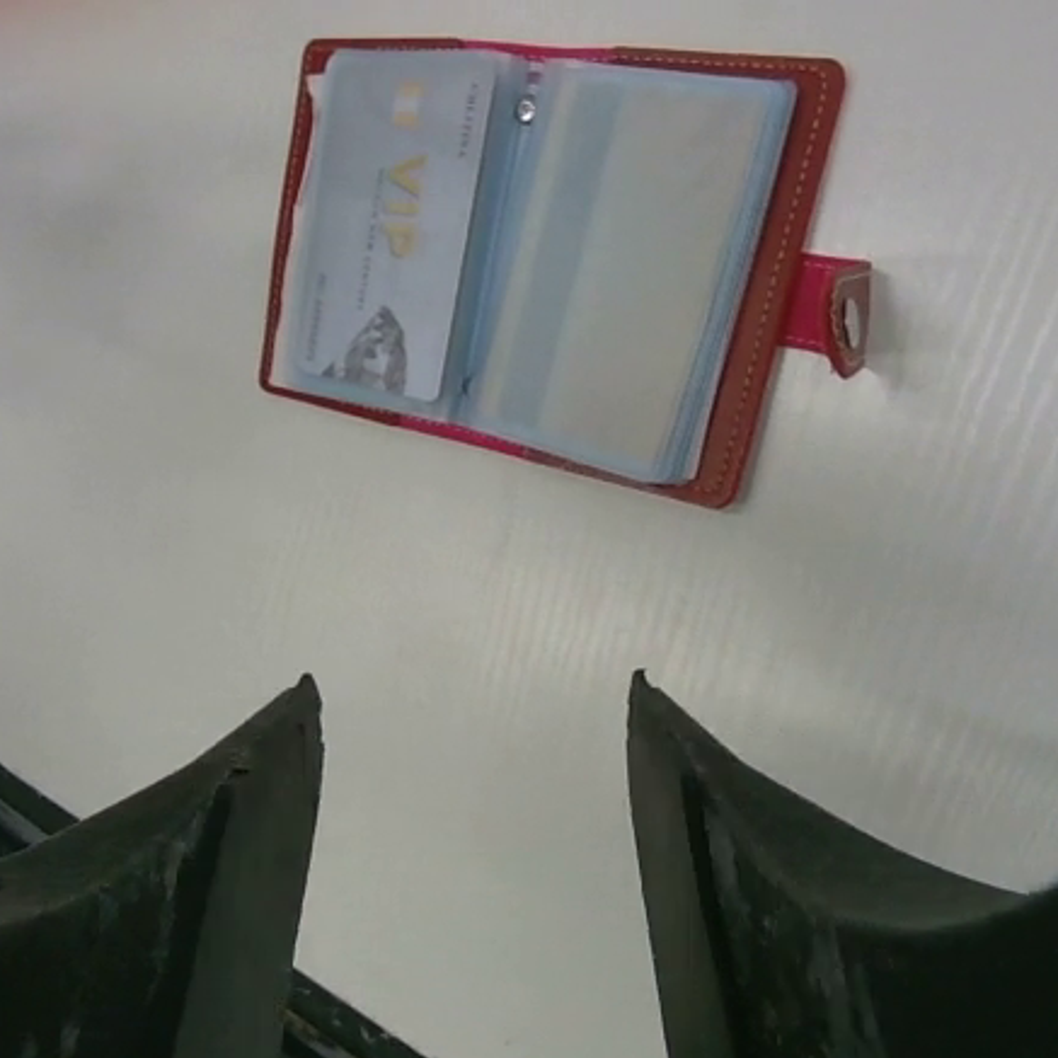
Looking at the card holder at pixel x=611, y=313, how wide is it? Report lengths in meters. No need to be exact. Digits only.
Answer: 0.10
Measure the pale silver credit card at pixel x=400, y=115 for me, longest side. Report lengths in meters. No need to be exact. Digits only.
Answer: 0.09
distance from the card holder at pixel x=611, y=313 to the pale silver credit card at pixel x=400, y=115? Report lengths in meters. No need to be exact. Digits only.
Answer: 0.08
